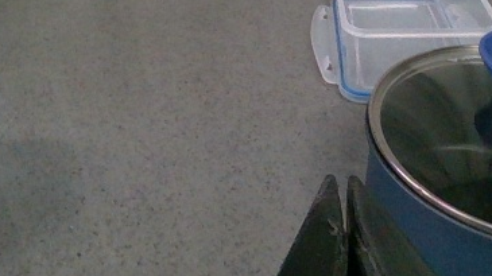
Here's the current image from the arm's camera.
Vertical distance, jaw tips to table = 0.204 meters
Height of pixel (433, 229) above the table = 0.072 meters
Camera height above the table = 0.278 meters
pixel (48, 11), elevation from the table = 0.000 meters
